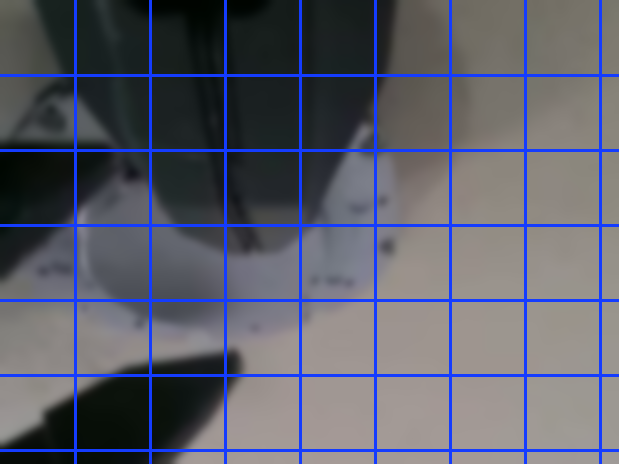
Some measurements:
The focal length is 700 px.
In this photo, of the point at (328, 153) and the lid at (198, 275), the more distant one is the lid at (198, 275).
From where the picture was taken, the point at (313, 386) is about 28.4cm away.
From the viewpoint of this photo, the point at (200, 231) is 8.7cm away.
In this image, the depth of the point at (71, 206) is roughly 11.0cm.
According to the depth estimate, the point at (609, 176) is 20.8cm from the camera.
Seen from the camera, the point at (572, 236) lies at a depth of 22.7cm.
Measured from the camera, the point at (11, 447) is 16.5cm away.
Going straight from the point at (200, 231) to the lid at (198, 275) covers 7.3cm.
